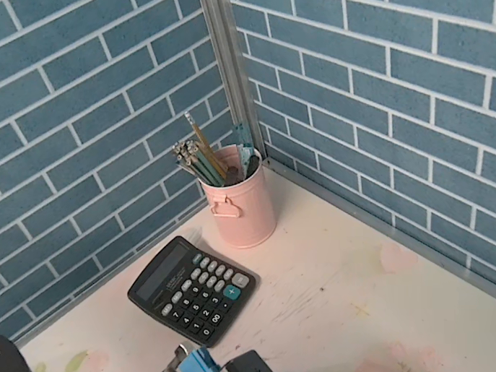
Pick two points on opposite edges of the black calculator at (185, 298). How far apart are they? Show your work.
Actual span: about 11.5 cm
Edges: (169, 326), (212, 255)
Span in pixels = sqrt((212 - 169)^2 + (326 - 255)^2) = 83 px
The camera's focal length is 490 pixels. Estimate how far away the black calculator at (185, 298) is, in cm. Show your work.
Depth = focal length * actual span / span in pixels = 490 * 11.5 / 83 = 67.9 cm
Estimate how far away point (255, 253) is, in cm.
73.3
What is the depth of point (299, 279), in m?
0.682
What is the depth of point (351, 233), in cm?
72.0
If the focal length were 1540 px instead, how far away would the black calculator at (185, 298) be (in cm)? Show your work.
Depth = focal length * actual span / span in pixels = 1540 * 11.5 / 83 = 213.4 cm
